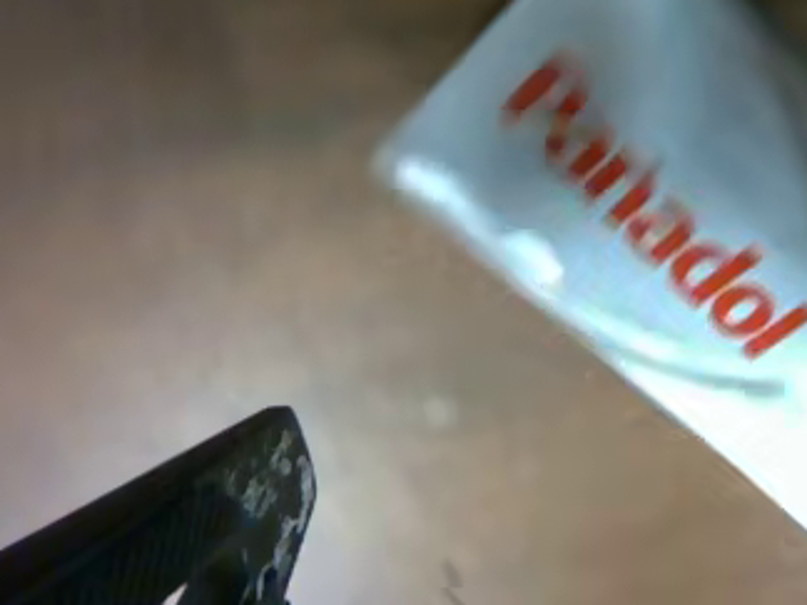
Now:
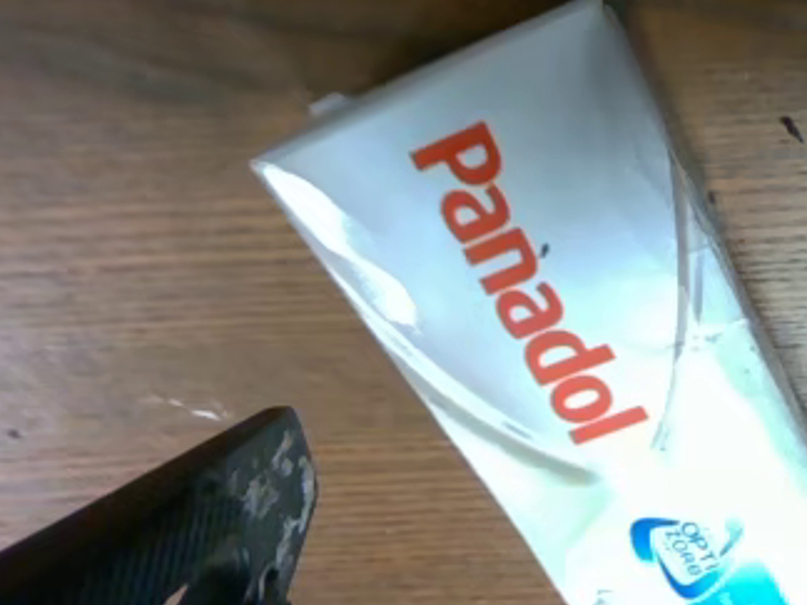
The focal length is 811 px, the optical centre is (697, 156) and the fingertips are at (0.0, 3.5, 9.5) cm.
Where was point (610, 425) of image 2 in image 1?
[780, 331]
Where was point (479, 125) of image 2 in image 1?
[556, 55]
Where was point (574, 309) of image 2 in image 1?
[705, 216]
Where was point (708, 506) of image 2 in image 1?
out of view
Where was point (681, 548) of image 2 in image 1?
out of view
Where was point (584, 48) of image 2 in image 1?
out of view
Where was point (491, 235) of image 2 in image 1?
[603, 163]
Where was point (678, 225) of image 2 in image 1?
[787, 103]
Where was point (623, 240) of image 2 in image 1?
[732, 134]
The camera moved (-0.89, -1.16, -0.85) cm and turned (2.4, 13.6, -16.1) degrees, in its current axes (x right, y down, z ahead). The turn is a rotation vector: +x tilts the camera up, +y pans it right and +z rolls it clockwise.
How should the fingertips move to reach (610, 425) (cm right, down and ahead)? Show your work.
Match in image 1: (780, 331)
Lens distortion: small
With the camera's turn undone = (780, 331) rotated by (-2.4, -13.6, 16.1) degrees = (531, 358)
Parallax in x = 531 - 610 = -79 px
Pixels from centre = 531 - 697 = -166 px
Depth = (focal length * move right - pixels from centre * move ahead) / parallax = (811 * (-0.89) - (-166) * (-0.85)) / (-79) = (-721.79 - 141.1) / (-79) = -862.89 / (-79) = 10.9 cm
Right of the camera = (x - centre x) * depth / focal length = (610 - 697) * 10.9 / 811 = -1.2 cm
Down from the camera = (y - centre y) * depth / focal length = (425 - 156) * 10.9 / 811 = 3.6 cm
From the fingertips = (right, down, depth) - fingertips = (-1.2, 3.6, 10.9) - (0.0, 3.5, 9.5) = (-1.2, 0.1, 1.4) cm
Between the fingers? maybe
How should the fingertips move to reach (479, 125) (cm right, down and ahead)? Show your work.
Match in image 1: (556, 55)
Lens distortion: small
With the camera's turn undone = (556, 55) rotated by (-2.4, -13.6, 16.1) degrees = (381, 18)
Parallax in y = 18 - 125 = -107 px
Pixels from centre = 18 - 156 = -138 px
Depth = (focal length * move down - pixels from centre * move ahead) / parallax = (811 * (-1.16) - (-138) * (-0.85)) / (-107) = (-940.76 - 117.3) / (-107) = -1058.06 / (-107) = 9.9 cm
Right of the camera = (x - centre x) * depth / focal length = (479 - 697) * 9.9 / 811 = -2.7 cm
Down from the camera = (y - centre y) * depth / focal length = (125 - 156) * 9.9 / 811 = -0.4 cm
From the fingertips = (right, down, depth) - fingertips = (-2.7, -0.4, 9.9) - (0.0, 3.5, 9.5) = (-2.7, -3.9, 0.4) cm
Between the fingers? no
